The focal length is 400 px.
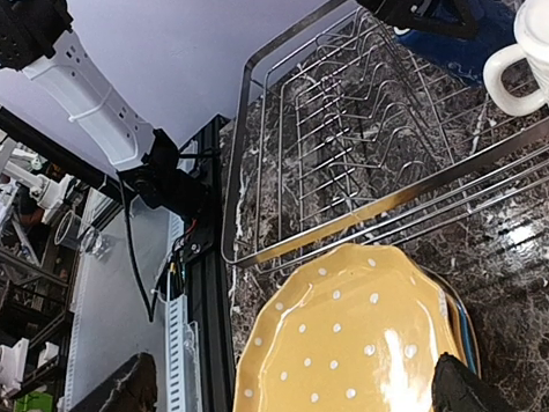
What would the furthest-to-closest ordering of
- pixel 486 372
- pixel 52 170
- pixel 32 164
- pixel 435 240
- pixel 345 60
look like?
pixel 52 170
pixel 32 164
pixel 345 60
pixel 435 240
pixel 486 372

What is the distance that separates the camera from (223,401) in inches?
15.72

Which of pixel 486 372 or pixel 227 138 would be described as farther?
pixel 227 138

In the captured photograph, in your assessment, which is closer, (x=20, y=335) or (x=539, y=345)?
(x=539, y=345)

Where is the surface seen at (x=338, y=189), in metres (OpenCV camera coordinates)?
(0.071, -0.018, 0.437)

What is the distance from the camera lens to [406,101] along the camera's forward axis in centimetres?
42.5

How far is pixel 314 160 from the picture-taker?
490mm

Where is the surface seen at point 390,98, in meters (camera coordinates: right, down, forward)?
(0.137, -0.126, 0.444)

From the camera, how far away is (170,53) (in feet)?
2.147

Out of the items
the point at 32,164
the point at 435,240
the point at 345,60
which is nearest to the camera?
the point at 435,240

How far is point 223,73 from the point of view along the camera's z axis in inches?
27.42

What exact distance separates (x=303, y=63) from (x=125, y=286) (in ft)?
1.652

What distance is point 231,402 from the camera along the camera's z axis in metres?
0.392

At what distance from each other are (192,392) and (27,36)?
0.438m

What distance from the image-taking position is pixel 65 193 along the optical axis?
1.298 meters

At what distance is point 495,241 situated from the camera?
284 mm

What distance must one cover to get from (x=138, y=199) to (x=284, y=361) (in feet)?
2.039

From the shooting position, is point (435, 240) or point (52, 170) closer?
point (435, 240)

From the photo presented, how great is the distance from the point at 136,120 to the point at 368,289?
1.214ft

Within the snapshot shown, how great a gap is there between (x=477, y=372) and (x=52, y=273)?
375.3 cm

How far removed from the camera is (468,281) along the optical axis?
28.6 cm

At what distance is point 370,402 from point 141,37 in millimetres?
646

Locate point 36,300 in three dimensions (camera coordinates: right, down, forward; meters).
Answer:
(-2.035, 0.830, 2.922)
